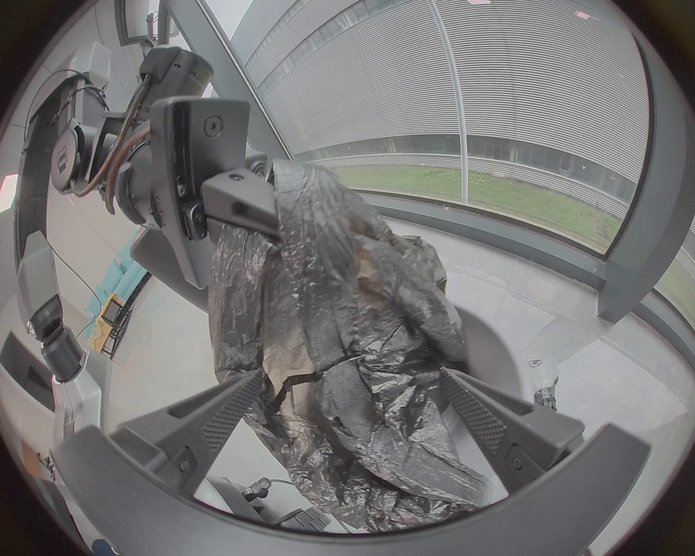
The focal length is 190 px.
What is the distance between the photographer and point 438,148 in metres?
0.442

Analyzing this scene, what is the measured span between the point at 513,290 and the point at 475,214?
10.24 inches

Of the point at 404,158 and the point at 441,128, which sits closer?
the point at 441,128

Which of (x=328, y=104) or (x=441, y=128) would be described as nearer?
(x=441, y=128)

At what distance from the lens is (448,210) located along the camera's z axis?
0.543 meters

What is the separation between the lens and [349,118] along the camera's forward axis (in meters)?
0.547

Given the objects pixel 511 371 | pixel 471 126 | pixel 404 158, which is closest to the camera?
pixel 511 371

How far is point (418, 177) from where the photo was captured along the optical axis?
1.867 ft

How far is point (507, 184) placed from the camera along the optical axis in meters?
0.372

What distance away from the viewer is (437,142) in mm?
431

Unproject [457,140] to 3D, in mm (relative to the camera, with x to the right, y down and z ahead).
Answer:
(296, -369, 387)

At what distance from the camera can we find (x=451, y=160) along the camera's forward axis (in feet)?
1.454

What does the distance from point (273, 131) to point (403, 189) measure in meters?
0.799

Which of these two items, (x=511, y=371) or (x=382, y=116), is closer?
(x=511, y=371)

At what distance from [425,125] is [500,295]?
1.625 feet

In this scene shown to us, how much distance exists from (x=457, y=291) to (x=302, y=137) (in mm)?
944

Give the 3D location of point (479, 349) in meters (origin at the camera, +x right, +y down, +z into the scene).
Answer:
(0.145, 0.077, 0.173)

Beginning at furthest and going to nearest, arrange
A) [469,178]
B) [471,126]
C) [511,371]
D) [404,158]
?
[404,158]
[469,178]
[471,126]
[511,371]

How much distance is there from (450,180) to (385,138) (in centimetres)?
25.5

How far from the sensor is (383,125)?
497mm

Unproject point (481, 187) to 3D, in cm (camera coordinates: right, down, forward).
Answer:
(38.5, -26.3, 43.7)

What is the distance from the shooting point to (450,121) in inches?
14.16

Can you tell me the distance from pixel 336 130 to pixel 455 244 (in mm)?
621
